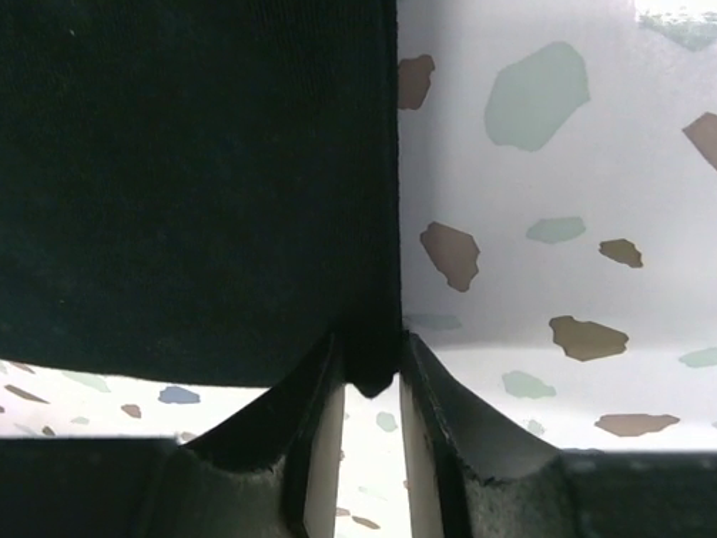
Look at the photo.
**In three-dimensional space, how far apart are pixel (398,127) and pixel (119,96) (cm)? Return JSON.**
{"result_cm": 5.7}

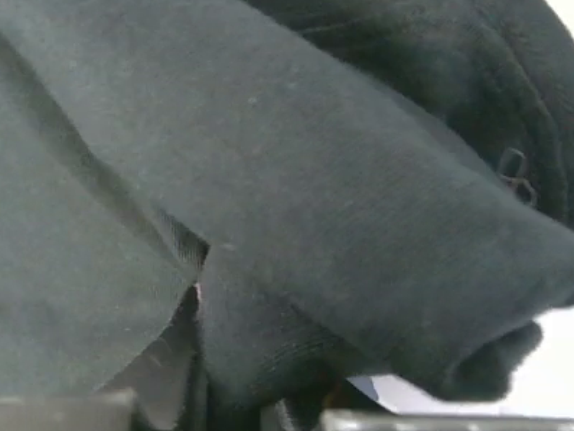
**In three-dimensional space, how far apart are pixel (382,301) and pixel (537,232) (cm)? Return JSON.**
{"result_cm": 2.5}

